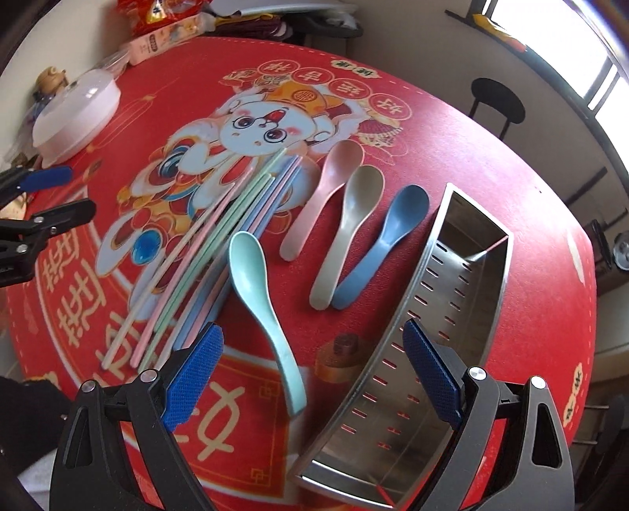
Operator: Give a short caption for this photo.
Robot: Spoons, chopsticks and a metal tray on a red table
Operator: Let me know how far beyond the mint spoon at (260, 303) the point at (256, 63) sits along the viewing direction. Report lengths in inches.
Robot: roughly 6.6 inches
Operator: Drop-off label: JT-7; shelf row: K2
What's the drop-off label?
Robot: JT-7
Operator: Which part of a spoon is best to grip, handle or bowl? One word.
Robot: Handle
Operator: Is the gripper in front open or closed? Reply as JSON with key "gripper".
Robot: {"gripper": "open"}
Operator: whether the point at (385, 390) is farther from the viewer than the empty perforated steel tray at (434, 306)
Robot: nope
